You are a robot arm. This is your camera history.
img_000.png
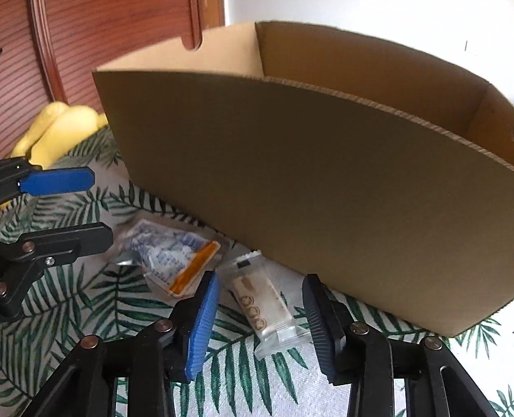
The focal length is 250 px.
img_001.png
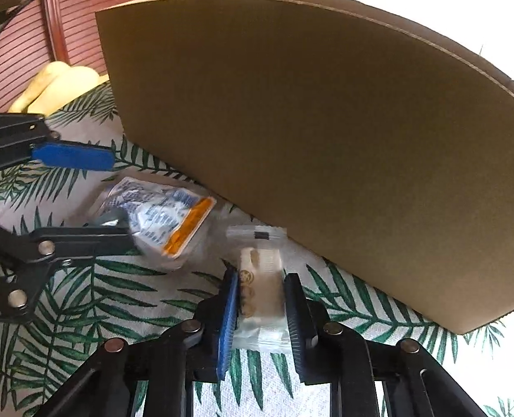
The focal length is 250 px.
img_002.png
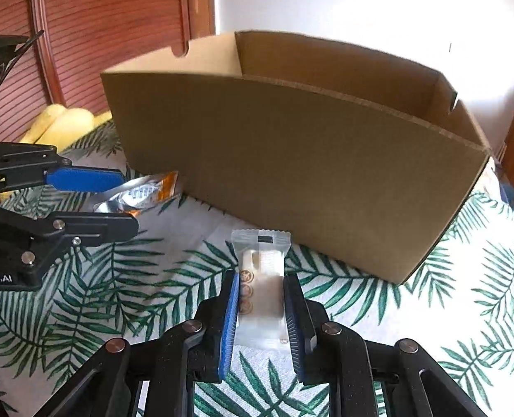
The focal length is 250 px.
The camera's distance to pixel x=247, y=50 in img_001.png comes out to 0.079 metres.
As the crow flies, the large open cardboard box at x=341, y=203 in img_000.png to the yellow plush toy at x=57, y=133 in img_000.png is 0.686 metres.
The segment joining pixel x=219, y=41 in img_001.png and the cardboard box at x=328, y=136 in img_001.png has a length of 0.055 metres.
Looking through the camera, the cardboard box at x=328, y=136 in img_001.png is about 0.086 metres away.
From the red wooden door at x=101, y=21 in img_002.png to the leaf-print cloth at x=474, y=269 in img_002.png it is 1.123 metres.
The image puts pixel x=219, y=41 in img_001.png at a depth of 0.082 metres.
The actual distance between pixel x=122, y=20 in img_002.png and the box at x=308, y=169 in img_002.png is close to 1.015 metres.
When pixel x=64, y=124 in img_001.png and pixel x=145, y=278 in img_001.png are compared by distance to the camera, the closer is pixel x=145, y=278 in img_001.png.
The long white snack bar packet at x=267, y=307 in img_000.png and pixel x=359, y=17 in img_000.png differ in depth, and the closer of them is the long white snack bar packet at x=267, y=307 in img_000.png.
